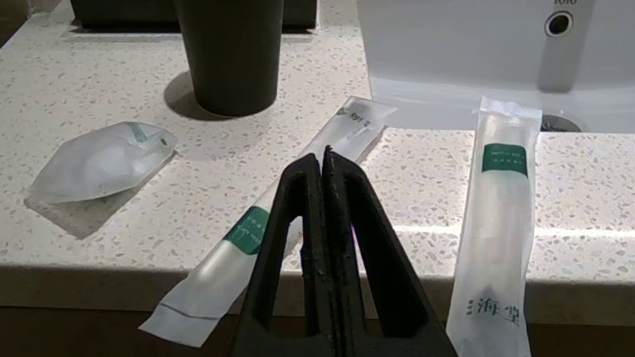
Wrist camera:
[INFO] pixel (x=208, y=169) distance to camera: 33 centimetres
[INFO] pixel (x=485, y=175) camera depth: 31 centimetres
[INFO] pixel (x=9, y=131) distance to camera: 35 centimetres
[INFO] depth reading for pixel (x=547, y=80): 67 centimetres
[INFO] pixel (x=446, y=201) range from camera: 31 centimetres
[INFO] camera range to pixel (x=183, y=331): 24 centimetres
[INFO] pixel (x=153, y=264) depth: 27 centimetres
